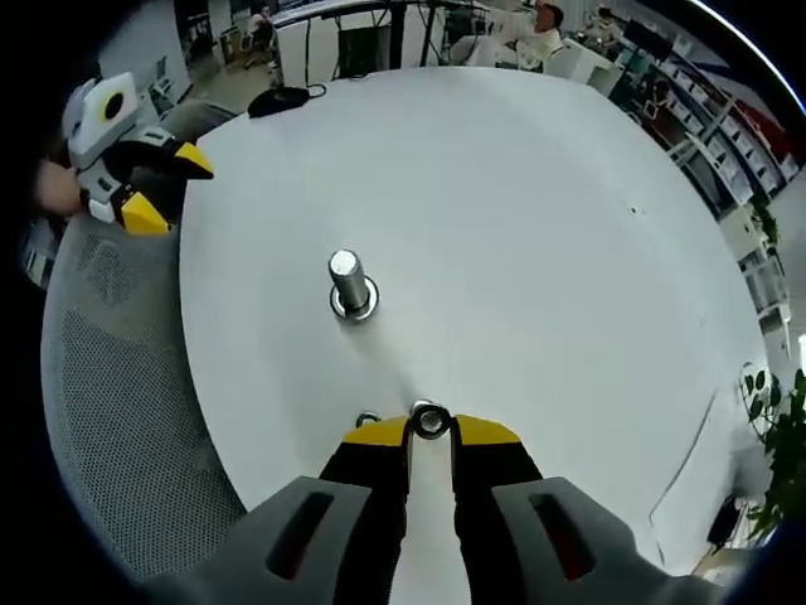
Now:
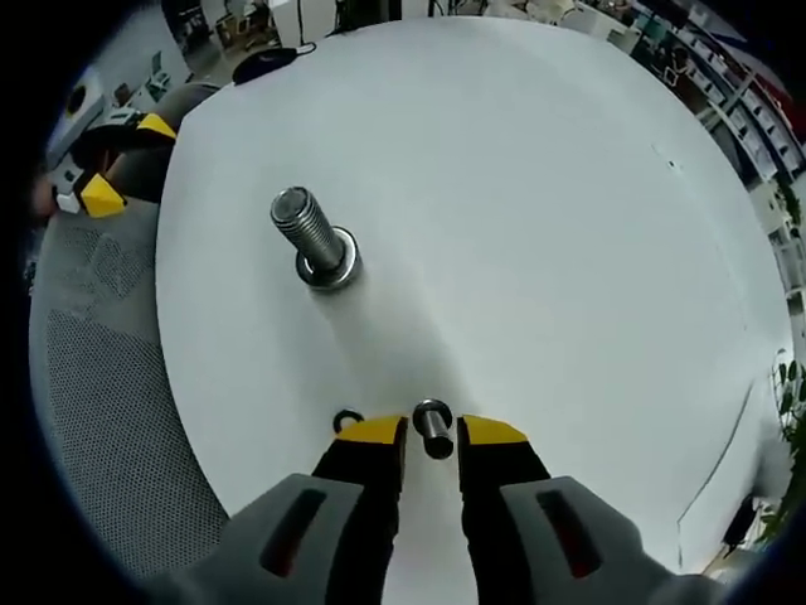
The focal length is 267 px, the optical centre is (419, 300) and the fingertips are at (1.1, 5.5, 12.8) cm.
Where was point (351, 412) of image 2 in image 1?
[369, 415]
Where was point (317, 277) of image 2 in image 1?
[347, 312]
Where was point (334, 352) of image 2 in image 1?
[357, 369]
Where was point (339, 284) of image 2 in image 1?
[362, 318]
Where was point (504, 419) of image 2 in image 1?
[498, 420]
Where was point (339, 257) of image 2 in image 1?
[365, 300]
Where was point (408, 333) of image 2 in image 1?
[416, 355]
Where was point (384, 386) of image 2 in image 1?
[397, 394]
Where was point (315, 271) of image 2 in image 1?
[345, 307]
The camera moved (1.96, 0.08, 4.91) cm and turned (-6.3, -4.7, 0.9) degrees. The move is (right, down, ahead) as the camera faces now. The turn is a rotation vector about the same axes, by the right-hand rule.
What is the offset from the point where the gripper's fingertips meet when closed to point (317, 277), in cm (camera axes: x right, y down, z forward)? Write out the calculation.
Match in image 1: (347, 312)
Lens distortion: small
Corrected for the turn = (347, 312) rotated by (6.3, 4.7, -0.9) degrees = (370, 284)
Parallax in x = 370 − 317 = 53 px
Pixels from centre = 370 − 419 = -49 px
Depth = (focal length × move right − pixels from centre × move ahead) / parallax = (267 × 1.96 − (-49) × 4.91) / 53 = (523.32 − (-240.59)) / 53 = 763.91 / 53 = 14.4 cm
Right of the camera ≈ -5.8 cm
Down from the camera ≈ -1.3 cm
From the fingertips = (right, down, depth) − fingertips = (-5.8, -1.3, 14.4) − (1.1, 5.5, 12.8) = (-6.9, -6.8, 1.6) cm
Between the fingers? no
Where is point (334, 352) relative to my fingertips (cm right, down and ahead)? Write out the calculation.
Match in image 1: (357, 369)
Lens distortion: small
Corrected for the turn = (357, 369) rotated by (6.3, 4.7, -0.9) degrees = (382, 338)
Parallax in x = 382 − 334 = 48 px
Pixels from centre = 382 − 419 = -37 px
Depth = (focal length × move right − pixels from centre × move ahead) / parallax = (267 × 1.96 − (-37) × 4.91) / 48 = (523.32 − (-181.67)) / 48 = 704.99 / 48 = 14.7 cm
Right of the camera ≈ -4.9 cm
Down from the camera ≈ 3.0 cm
From the fingertips = (right, down, depth) − fingertips = (-4.9, 3.0, 14.7) − (1.1, 5.5, 12.8) = (-6.0, -2.5, 1.9) cm
Between the fingers? no
